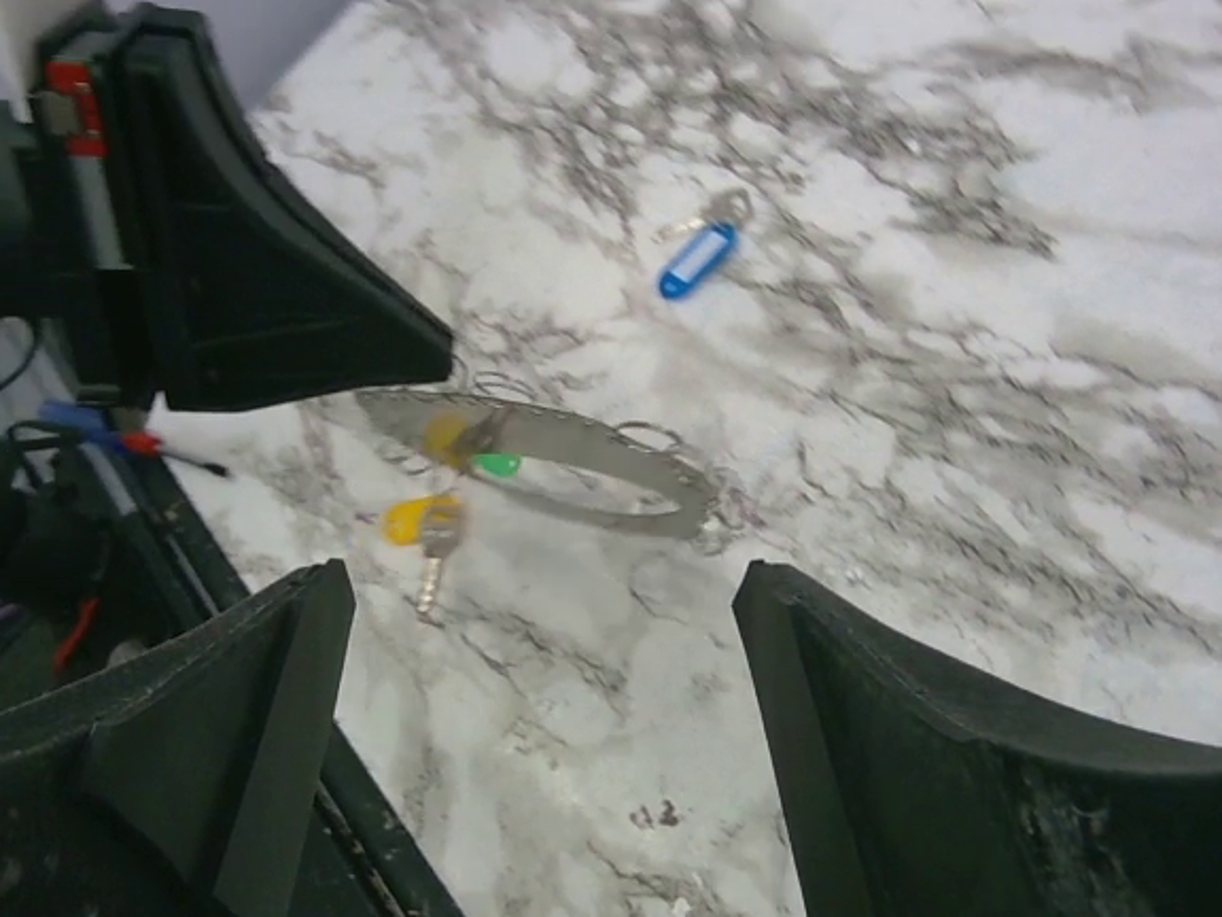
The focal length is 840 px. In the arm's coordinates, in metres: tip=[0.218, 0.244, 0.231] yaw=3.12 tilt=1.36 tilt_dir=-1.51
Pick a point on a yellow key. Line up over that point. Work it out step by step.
Yellow key: at (402, 516)
Going straight down, the gripper lands at: (765, 755)
Offset right in the picture ≈ -0.175 m
Offset up in the picture ≈ 0.130 m
Picture right, in the arm's axes = (cos(yaw), sin(yaw)) = (cos(3.12), sin(3.12)) = (-1.000, 0.022)
Picture up, in the arm's axes = (-sin(yaw), cos(yaw)) = (-0.022, -1.000)
Move = offset right * picture right + offset up * picture up = -0.175 * (-1.000, 0.022) + 0.130 * (-0.022, -1.000) = (0.172, -0.134) m
Goal = tip + move = (0.218, 0.244) + (0.172, -0.134) = (0.390, 0.110) m
Distance to move = sqrt(0.172^2 + (-0.134)^2) = 0.218 m
Already lined up (within 0.02 m)? 0.218 >= 0.02, so no
